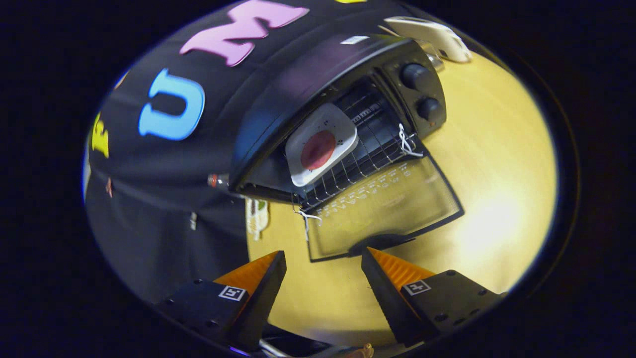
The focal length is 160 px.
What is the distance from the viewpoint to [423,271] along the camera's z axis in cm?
8.2

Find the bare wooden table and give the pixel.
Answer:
(502, 164)

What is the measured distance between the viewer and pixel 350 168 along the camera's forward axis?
10.40 inches

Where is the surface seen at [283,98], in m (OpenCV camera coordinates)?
(-0.048, -0.122, 0.168)

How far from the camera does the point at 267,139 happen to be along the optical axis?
0.165 m

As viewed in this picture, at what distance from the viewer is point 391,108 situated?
0.165 meters

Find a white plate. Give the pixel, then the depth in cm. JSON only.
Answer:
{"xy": [322, 144], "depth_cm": 27.3}

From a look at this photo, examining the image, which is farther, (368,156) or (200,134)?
(200,134)

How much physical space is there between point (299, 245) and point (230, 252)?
70.2 cm

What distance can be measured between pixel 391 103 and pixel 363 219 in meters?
0.211

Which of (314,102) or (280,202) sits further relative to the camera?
(280,202)

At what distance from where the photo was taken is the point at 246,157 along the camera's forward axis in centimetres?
19.3

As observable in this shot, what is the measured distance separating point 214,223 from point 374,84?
1033mm

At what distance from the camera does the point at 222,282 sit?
7.4 centimetres

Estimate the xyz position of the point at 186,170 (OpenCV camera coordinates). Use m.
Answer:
(-0.679, -0.087, 0.597)

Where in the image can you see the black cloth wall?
[164,174]

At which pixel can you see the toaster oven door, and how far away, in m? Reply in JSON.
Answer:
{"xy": [385, 211], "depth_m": 0.249}

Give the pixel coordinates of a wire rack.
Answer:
[367, 154]

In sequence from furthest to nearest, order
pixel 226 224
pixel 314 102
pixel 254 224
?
pixel 226 224, pixel 254 224, pixel 314 102

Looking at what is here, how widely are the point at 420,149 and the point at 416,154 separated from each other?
1.8cm

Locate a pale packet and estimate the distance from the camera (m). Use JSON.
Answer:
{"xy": [257, 219], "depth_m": 0.486}

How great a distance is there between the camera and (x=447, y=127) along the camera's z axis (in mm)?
200

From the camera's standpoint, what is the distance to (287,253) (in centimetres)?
36.9
